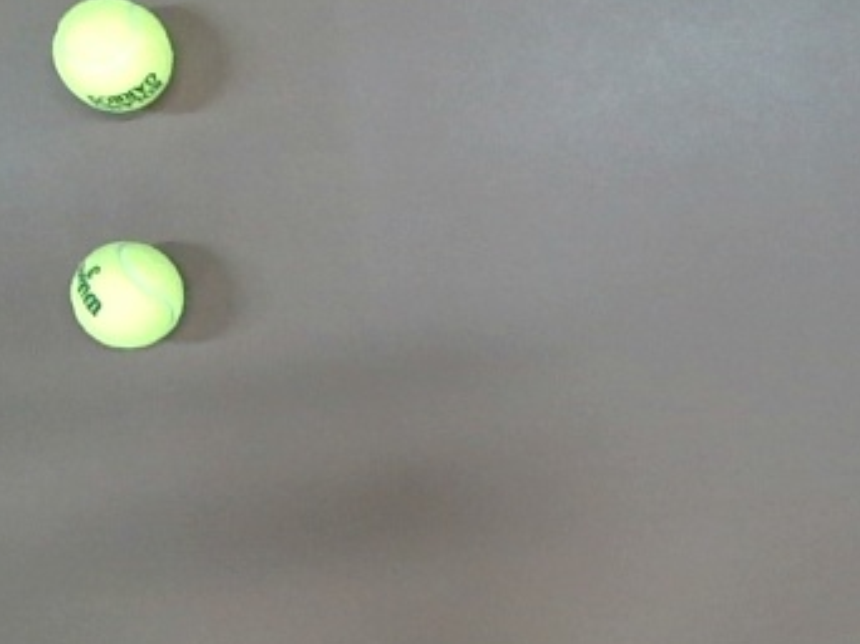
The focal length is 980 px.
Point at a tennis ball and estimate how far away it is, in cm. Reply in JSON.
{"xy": [114, 46], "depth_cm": 56.7}
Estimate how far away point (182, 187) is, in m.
0.640
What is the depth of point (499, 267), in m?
0.646
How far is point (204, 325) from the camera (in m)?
0.655
